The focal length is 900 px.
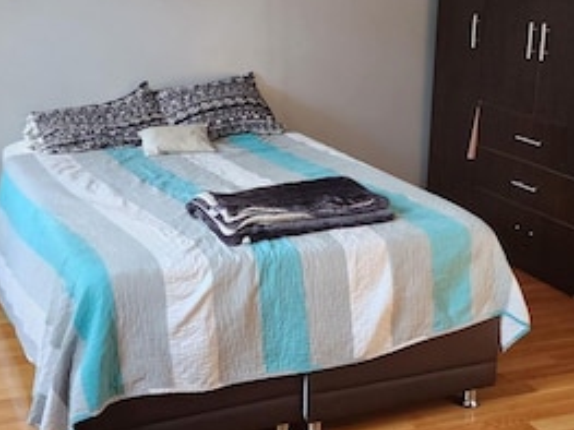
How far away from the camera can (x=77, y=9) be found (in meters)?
3.77

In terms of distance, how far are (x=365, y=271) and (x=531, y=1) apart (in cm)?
179

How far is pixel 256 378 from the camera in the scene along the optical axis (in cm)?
254

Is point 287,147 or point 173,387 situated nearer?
point 173,387

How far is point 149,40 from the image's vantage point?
3.94 metres

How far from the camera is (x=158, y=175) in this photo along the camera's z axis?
325 centimetres

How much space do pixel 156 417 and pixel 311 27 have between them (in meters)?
2.30

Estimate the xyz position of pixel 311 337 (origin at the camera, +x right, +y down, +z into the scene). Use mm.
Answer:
(66, 343, 2562)

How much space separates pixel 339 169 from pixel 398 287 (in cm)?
84

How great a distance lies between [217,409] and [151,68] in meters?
1.90

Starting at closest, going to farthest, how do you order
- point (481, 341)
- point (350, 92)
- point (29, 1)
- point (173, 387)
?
point (173, 387), point (481, 341), point (29, 1), point (350, 92)

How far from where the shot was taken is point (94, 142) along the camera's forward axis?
11.9ft

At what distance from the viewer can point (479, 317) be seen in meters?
2.79

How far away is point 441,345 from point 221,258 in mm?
780

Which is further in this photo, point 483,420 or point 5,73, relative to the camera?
point 5,73

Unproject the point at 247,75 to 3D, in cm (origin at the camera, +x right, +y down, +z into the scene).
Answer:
(-18, -65, 410)

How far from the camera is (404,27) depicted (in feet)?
14.4

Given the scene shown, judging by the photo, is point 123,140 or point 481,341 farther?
point 123,140

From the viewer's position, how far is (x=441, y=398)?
9.70 ft

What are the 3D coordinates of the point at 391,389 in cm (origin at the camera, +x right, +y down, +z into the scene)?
(31, 52, 276)

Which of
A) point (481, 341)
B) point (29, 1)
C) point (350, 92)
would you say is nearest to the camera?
point (481, 341)

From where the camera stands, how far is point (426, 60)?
449 centimetres

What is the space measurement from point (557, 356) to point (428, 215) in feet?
2.92
